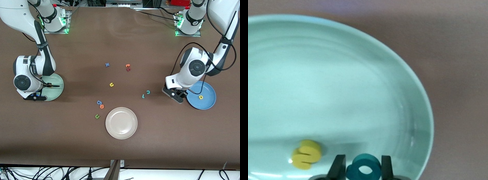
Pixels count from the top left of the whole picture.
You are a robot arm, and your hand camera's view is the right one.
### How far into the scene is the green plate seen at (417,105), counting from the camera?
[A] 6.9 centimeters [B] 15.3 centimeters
[B]

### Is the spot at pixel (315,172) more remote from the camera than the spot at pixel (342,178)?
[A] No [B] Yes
[B]

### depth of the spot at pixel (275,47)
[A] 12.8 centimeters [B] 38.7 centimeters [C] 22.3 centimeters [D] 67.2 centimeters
[A]

